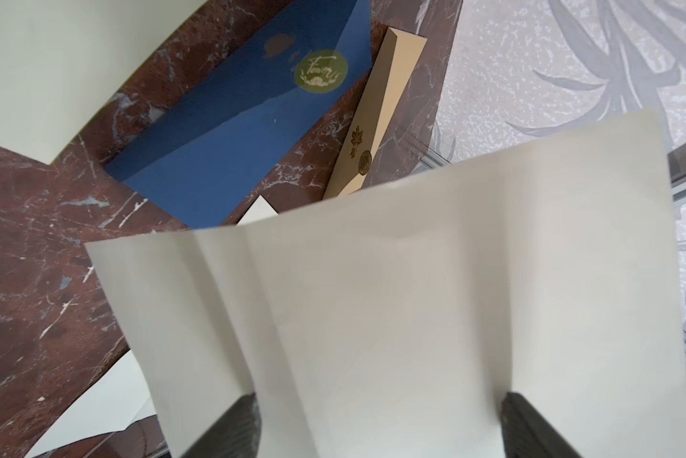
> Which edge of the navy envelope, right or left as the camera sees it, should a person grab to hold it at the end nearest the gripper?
right
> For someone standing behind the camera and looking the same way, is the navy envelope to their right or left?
left
